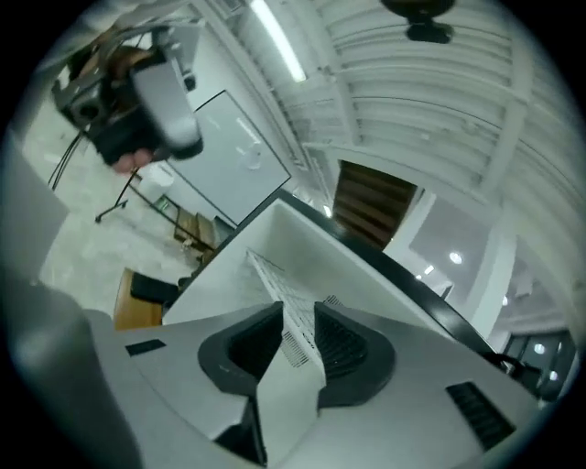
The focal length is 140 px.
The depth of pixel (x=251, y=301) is 0.4 m.
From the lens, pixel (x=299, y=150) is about 2.6 m away.
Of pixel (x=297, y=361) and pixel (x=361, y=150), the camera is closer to pixel (x=297, y=361).
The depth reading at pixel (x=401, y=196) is 1.6 m.
